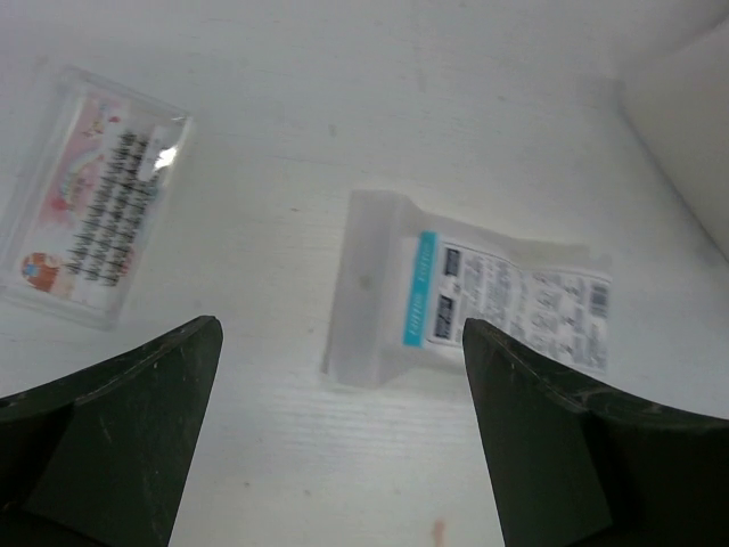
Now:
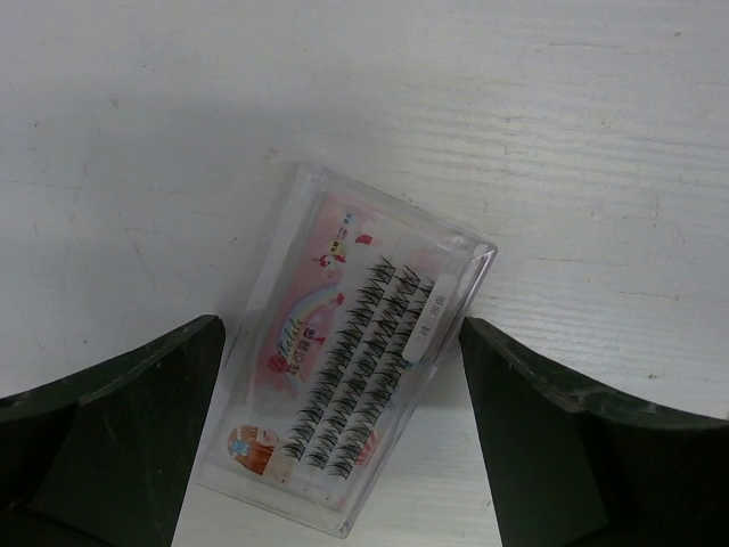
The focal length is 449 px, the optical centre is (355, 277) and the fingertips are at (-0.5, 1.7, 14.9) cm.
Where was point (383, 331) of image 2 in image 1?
[132, 177]
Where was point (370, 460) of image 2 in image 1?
[130, 271]
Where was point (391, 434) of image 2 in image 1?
[142, 248]
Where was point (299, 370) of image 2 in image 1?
[75, 208]
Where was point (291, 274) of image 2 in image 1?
[66, 142]
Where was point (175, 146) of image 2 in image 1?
out of view
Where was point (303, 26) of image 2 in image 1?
out of view
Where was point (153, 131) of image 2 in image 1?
out of view
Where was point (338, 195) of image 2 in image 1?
[95, 92]
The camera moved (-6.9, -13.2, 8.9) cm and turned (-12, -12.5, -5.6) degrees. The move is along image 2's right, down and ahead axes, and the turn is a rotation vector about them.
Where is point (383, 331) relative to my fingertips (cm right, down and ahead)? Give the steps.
Same point in image 1: (132, 177)
Lens distortion: small
Without the rotation = (132, 177) rotated by (12, 12.5, 5.6) degrees = (247, 67)
Shift in y = 67 - 331 = -264 px
Pixels from centre = 67 - 277 = -210 px
Depth = (focal length × move down - pixels from centre × move ahead) / shift = (449 × (-13.2) - (-210) × 8.9) / (-264) = (-5926.8 - (-1869)) / (-264) = -4057.8 / (-264) = 15.4 cm
Right of the camera = (x - centre x) × depth / focal length = (383 - 355) × 15.4 / 449 = 1.0 cm
Down from the camera = (y - centre y) × depth / focal length = (331 - 277) × 15.4 / 449 = 1.9 cm
Offset = (right, down, depth) - fingertips = (1.0, 1.9, 15.4) - (-0.5, 1.7, 14.9) = (1.5, 0.2, 0.5) cm
If I closed now, would that point be between the fingertips? yes
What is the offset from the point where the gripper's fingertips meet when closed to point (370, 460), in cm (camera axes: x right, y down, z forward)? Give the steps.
Same point in image 1: (130, 271)
Lens distortion: small
Without the rotation = (130, 271) rotated by (12, 12.5, 5.6) degrees = (244, 163)
Shift in y = 163 - 460 = -297 px
Pixels from centre = 163 - 277 = -114 px
Depth = (focal length × move down - pixels from centre × move ahead) / shift = (449 × (-13.2) - (-114) × 8.9) / (-297) = (-5926.8 - (-1014.6)) / (-297) = -4912.2 / (-297) = 16.5 cm
Right of the camera = (x - centre x) × depth / focal length = (370 - 355) × 16.5 / 449 = 0.6 cm
Down from the camera = (y - centre y) × depth / focal length = (460 - 277) × 16.5 / 449 = 6.7 cm
Offset = (right, down, depth) - fingertips = (0.6, 6.7, 16.5) - (-0.5, 1.7, 14.9) = (1.1, 5.0, 1.6) cm
If I closed now, would that point be between the fingertips? no
